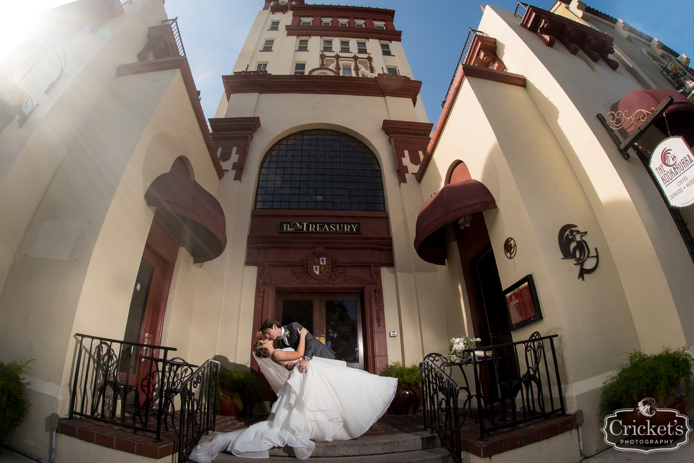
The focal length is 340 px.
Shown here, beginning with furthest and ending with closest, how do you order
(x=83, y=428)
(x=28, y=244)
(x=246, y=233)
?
(x=246, y=233), (x=28, y=244), (x=83, y=428)

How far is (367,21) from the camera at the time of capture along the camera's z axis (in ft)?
59.8

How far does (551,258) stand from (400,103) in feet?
28.6

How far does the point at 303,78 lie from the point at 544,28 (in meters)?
7.58

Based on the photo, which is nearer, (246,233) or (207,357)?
(207,357)

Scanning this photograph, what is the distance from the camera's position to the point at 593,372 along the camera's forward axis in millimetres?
4365

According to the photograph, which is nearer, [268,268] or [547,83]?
[547,83]

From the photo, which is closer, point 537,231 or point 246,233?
point 537,231

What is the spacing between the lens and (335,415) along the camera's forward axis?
3936 mm

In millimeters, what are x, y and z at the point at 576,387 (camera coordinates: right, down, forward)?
(2818, 1909, 4229)

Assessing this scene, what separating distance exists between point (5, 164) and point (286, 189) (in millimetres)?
5857

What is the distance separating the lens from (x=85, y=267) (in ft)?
14.1

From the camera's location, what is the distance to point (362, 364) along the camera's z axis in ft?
25.0

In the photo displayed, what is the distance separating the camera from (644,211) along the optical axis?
480 cm

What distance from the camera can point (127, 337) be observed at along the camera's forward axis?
581 centimetres

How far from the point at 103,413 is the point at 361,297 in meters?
5.44

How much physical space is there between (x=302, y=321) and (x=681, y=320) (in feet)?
21.0

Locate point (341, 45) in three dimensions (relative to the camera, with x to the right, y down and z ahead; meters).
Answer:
(-0.27, -9.01, 16.23)

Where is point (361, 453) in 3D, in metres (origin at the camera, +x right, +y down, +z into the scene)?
(0.16, 2.44, 3.76)

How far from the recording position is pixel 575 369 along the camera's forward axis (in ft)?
14.1

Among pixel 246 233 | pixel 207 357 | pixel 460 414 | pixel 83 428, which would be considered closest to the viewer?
pixel 83 428

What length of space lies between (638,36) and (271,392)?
1543cm

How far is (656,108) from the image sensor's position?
5.29 metres
